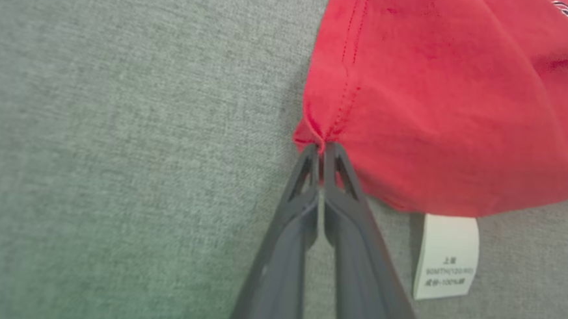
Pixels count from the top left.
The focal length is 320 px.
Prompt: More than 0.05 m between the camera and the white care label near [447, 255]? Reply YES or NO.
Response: YES

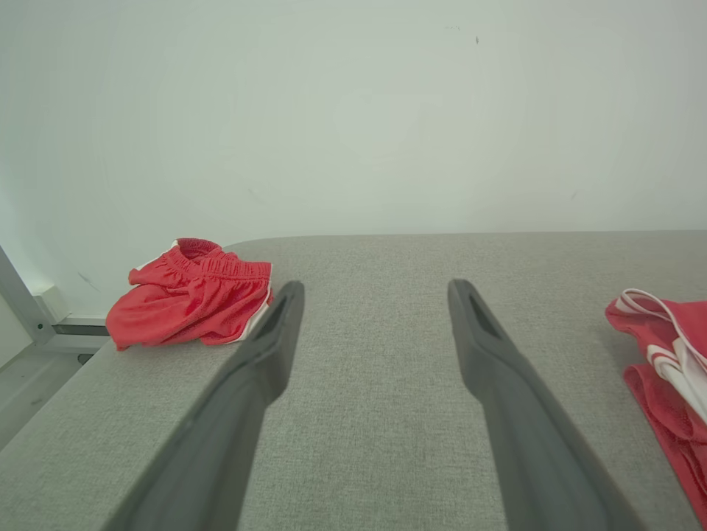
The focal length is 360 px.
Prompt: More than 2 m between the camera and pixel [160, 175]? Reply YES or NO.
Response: NO

